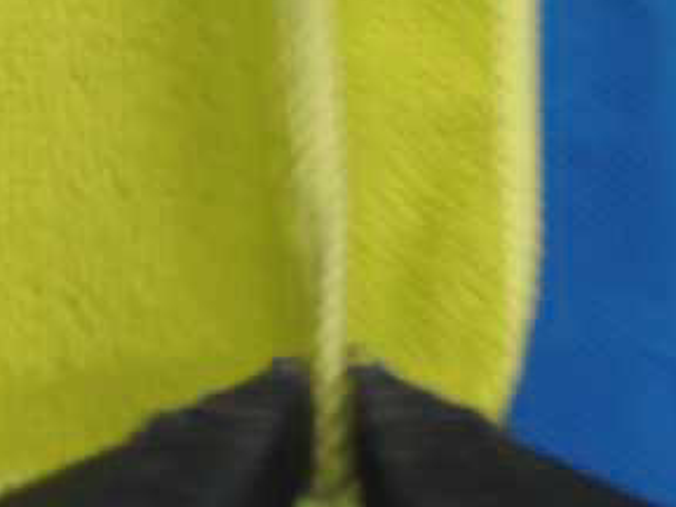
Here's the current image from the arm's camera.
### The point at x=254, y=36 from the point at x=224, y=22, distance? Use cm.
0.5 centimetres

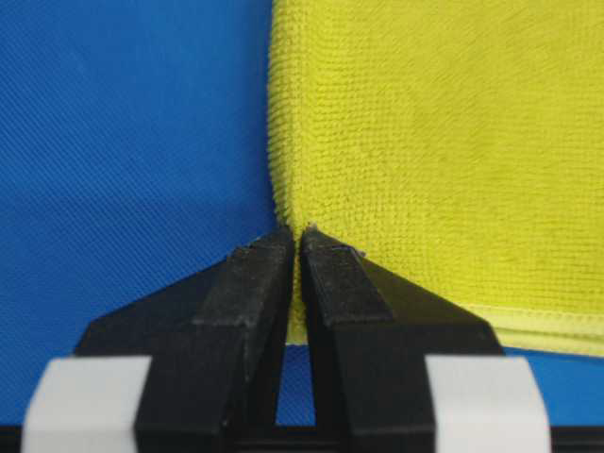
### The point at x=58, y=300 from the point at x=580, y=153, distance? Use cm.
14.8 centimetres

